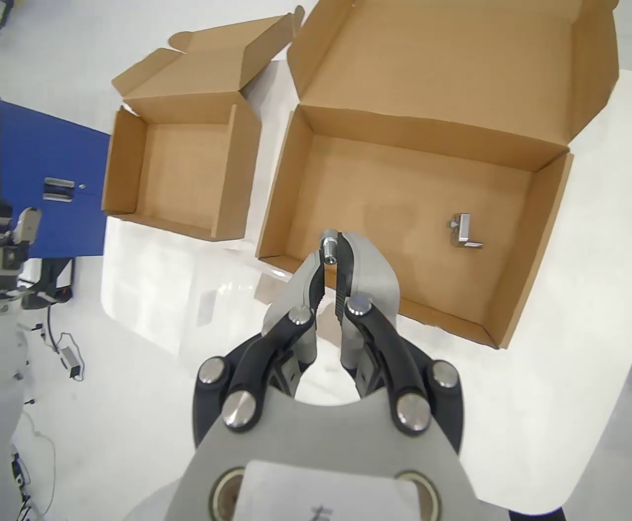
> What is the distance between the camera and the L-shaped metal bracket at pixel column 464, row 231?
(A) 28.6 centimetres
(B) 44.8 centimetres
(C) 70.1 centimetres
A
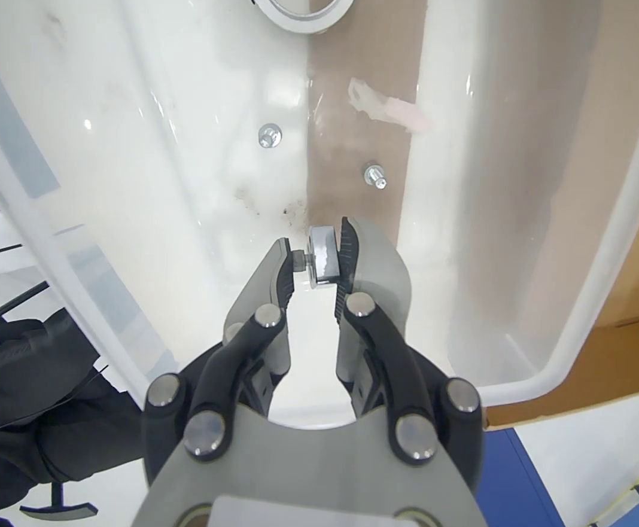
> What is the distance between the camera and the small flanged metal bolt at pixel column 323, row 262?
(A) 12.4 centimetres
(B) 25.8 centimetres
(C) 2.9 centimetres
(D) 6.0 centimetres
A
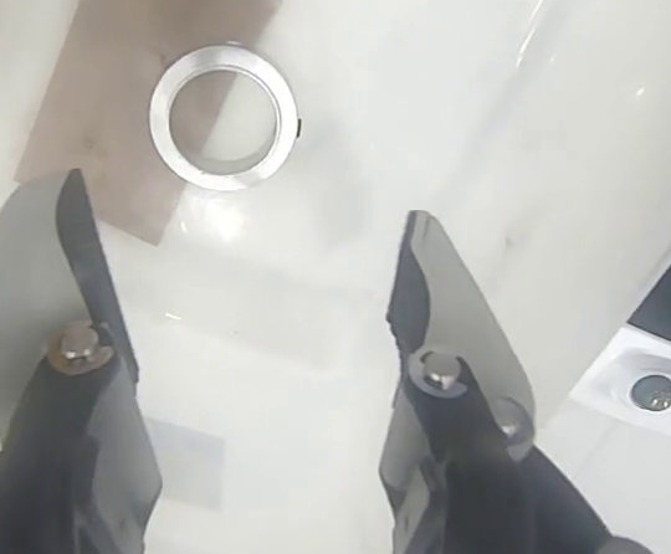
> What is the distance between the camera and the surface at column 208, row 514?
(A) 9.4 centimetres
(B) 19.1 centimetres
B
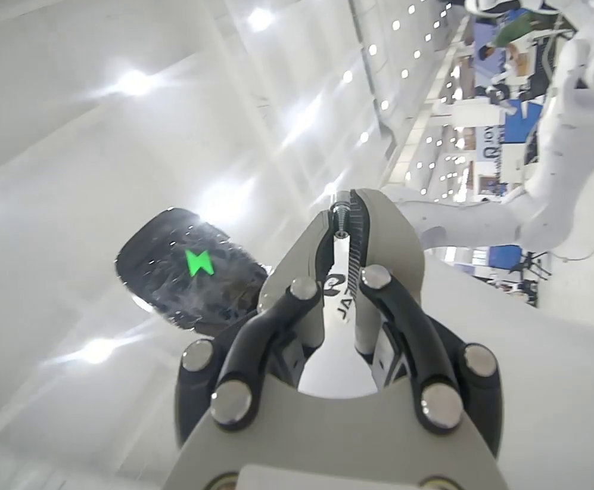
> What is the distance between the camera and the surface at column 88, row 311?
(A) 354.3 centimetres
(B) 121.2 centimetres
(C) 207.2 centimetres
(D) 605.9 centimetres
A
